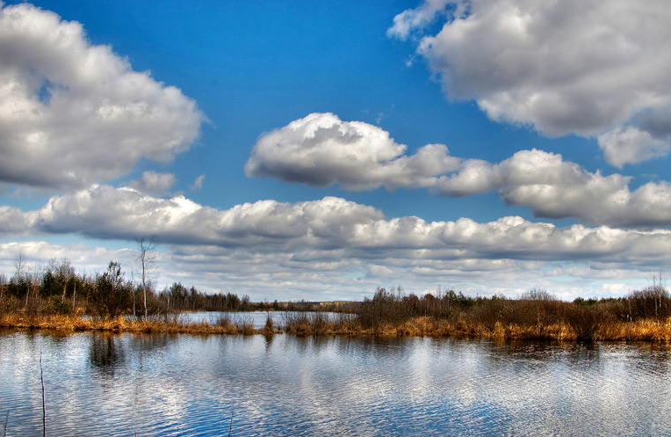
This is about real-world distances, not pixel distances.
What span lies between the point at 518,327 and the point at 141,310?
39.5m

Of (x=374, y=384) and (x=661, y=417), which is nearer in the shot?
(x=661, y=417)

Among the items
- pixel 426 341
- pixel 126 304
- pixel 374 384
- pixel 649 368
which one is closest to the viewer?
pixel 374 384

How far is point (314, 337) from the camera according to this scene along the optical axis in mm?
45885

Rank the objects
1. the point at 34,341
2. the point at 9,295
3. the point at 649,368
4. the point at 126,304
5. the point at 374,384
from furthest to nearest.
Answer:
the point at 9,295 > the point at 126,304 > the point at 34,341 > the point at 649,368 > the point at 374,384

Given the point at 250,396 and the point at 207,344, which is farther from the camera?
the point at 207,344

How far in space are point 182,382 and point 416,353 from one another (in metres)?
17.5

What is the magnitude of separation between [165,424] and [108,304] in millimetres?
39819

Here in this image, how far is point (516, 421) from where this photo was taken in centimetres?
1535

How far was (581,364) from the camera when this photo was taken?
2797 centimetres

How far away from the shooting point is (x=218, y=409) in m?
16.4

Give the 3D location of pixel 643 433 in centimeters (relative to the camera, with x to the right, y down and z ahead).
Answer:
(896, 624, 1423)

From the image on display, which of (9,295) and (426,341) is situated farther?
(9,295)

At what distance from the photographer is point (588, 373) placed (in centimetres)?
2485

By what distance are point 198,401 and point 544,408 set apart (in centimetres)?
1219

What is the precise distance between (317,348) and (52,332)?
23994 mm

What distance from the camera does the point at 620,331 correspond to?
42322 millimetres

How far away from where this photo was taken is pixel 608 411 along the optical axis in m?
16.8

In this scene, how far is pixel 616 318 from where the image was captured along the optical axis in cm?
4307

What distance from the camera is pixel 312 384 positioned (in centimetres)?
2116

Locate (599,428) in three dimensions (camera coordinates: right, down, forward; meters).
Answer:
(7.94, 6.32, 14.72)

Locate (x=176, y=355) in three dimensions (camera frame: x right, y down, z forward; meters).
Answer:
(-9.67, 8.33, 29.89)

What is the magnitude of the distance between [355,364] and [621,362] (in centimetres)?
1562
